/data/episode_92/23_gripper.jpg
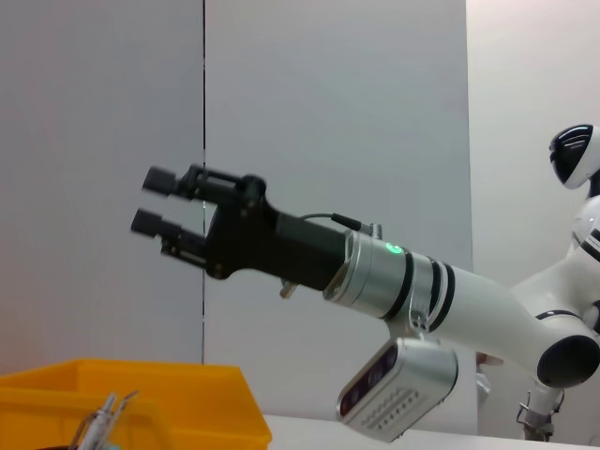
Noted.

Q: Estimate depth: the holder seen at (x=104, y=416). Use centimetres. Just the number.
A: 36.0
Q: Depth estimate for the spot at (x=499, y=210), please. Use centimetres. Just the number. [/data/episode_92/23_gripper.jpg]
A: 238.3
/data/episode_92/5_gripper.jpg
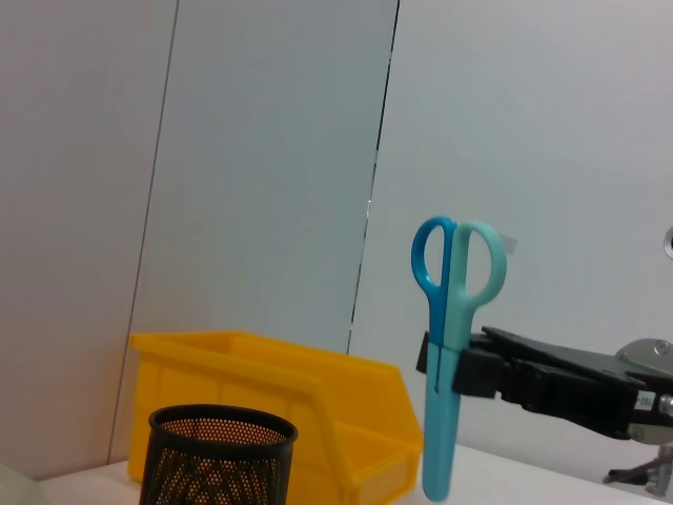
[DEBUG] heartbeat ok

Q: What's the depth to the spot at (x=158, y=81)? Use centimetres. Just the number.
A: 57.0
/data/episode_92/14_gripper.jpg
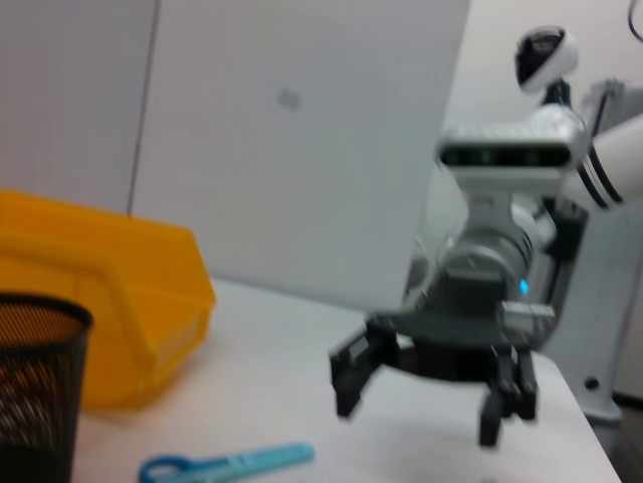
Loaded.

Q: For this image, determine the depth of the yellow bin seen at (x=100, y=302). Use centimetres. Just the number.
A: 41.8
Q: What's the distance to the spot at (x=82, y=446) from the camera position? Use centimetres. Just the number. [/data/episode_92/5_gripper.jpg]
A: 54.5
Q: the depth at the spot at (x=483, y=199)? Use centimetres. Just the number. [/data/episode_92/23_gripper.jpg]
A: 240.3
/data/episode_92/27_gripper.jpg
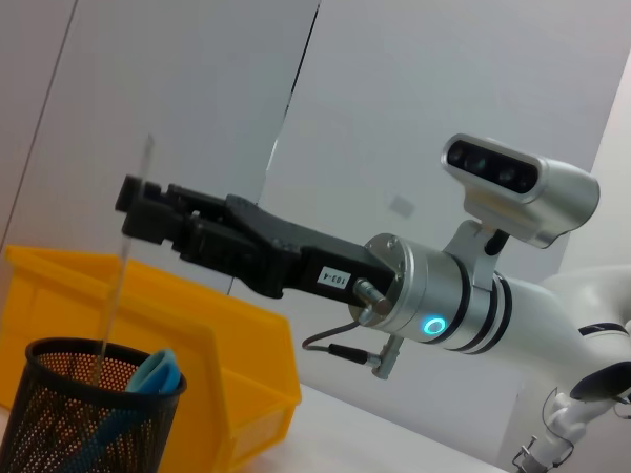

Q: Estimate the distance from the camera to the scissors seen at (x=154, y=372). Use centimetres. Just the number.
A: 34.2
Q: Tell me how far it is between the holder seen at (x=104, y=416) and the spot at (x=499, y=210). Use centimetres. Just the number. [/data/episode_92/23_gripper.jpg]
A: 225.3
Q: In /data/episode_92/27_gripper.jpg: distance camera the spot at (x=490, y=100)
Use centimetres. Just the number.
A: 81.7
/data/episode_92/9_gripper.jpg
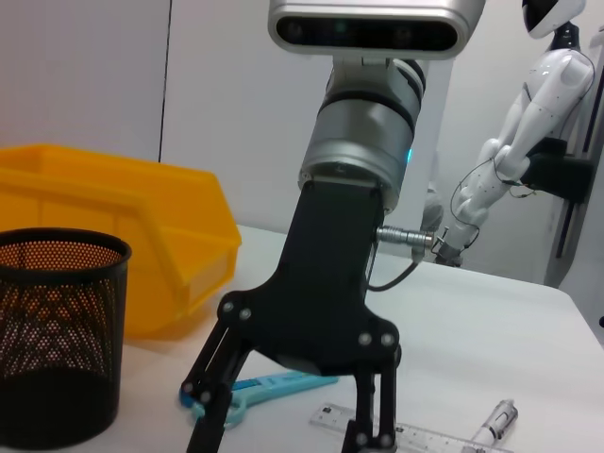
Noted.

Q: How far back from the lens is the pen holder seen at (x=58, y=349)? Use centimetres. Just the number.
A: 30.9
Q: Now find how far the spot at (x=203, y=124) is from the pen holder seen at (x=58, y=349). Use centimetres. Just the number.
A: 58.2
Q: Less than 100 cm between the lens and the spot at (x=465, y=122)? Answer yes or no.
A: no
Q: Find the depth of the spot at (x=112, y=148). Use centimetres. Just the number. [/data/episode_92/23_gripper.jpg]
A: 70.4
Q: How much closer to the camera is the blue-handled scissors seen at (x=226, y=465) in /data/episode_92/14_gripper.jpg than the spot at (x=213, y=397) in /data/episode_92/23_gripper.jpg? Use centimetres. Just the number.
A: 14.8
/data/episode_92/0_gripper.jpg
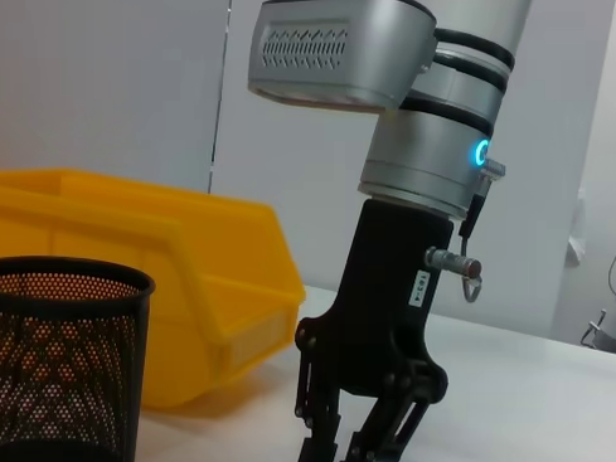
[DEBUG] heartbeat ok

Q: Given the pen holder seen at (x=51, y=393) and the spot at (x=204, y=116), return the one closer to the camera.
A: pen holder seen at (x=51, y=393)
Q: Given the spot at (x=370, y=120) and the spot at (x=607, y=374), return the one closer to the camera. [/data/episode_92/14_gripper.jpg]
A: spot at (x=370, y=120)
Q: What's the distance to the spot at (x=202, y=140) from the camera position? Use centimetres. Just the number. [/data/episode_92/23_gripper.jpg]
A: 90.1
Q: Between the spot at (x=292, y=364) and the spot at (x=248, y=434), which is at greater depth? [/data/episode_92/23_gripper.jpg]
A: spot at (x=292, y=364)
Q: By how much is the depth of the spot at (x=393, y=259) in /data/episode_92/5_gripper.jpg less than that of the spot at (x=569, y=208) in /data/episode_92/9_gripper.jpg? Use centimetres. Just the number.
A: 99.0
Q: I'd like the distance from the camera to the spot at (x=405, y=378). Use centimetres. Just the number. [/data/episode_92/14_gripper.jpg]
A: 60.9
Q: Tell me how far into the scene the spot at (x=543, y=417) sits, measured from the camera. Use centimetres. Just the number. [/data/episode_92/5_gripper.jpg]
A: 79.0
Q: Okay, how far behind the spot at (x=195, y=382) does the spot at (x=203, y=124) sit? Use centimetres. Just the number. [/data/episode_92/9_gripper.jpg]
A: 59.8
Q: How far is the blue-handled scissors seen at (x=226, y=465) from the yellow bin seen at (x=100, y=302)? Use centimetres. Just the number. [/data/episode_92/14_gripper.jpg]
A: 13.7
